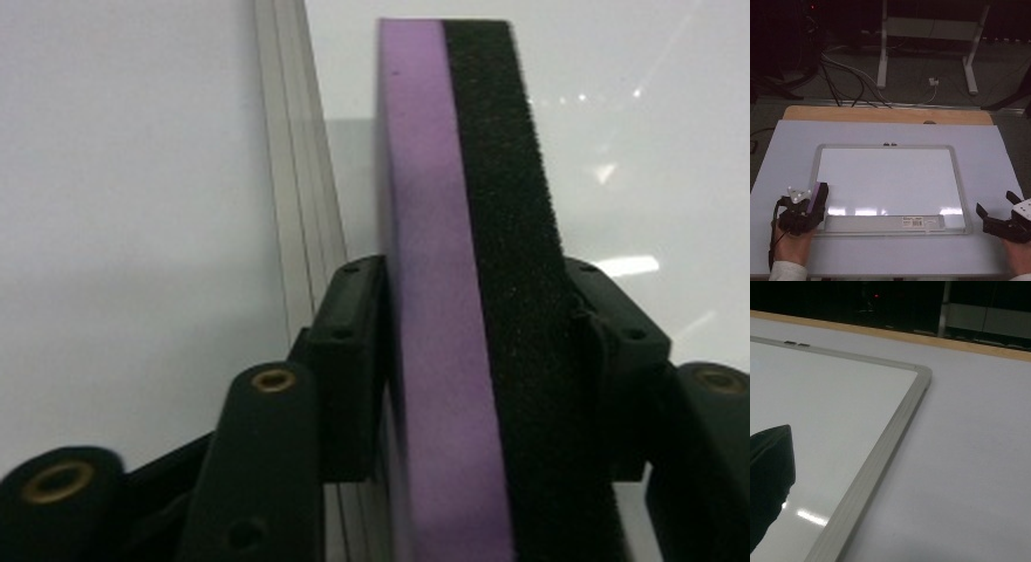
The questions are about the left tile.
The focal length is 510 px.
Euclidean the purple-and-black eraser located at x=472, y=235–the spot at x=104, y=47: 159 mm
the purple-and-black eraser located at x=472, y=235 range from camera: 87 mm
the spot at x=528, y=324 camera depth: 80 mm
depth of the spot at x=425, y=54: 108 mm
the spot at x=104, y=47 z-depth: 179 mm
straight-line distance the spot at x=528, y=324 to the spot at x=606, y=303: 14 mm
depth at the spot at x=606, y=303: 81 mm
